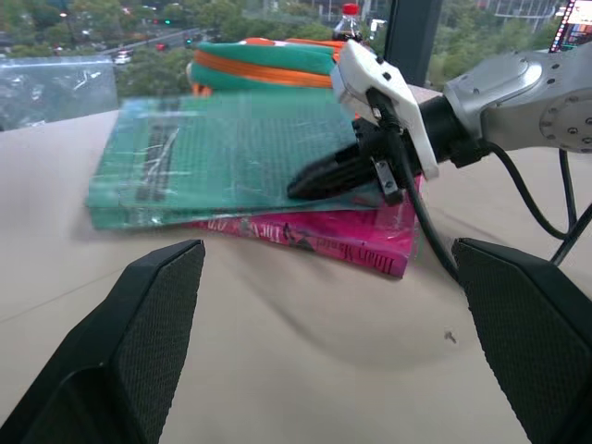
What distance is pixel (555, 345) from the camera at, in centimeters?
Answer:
6.3 centimetres
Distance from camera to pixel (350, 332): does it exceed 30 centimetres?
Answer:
No
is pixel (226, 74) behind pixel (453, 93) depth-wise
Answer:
Yes
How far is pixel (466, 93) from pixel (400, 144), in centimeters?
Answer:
7.3 centimetres
